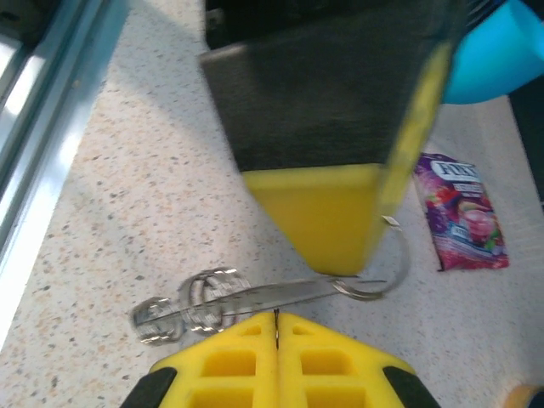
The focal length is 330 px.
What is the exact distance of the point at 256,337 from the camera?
76 mm

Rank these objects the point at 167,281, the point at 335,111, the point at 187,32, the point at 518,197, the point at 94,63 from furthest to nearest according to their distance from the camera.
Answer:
the point at 518,197
the point at 187,32
the point at 94,63
the point at 167,281
the point at 335,111

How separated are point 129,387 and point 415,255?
31.0 cm

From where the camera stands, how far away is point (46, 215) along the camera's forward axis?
8.49 inches

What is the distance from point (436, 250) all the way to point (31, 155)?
0.41 meters

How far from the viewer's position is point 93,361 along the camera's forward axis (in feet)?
0.66

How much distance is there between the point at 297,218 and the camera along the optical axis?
0.08 m

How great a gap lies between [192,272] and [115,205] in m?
0.07

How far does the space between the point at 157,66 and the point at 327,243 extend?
0.28 metres

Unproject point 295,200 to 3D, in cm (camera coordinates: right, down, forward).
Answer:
(0.5, -0.2, 7.8)

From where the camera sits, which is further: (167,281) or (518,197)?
(518,197)

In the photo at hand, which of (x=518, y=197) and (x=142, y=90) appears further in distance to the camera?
(x=518, y=197)

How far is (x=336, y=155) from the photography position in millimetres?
70

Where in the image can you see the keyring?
(255, 295)

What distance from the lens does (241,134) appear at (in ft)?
0.27

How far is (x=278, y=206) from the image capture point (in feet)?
0.27

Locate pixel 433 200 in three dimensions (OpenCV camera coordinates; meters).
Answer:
(0.195, -0.009, 0.402)

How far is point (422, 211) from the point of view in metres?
0.41
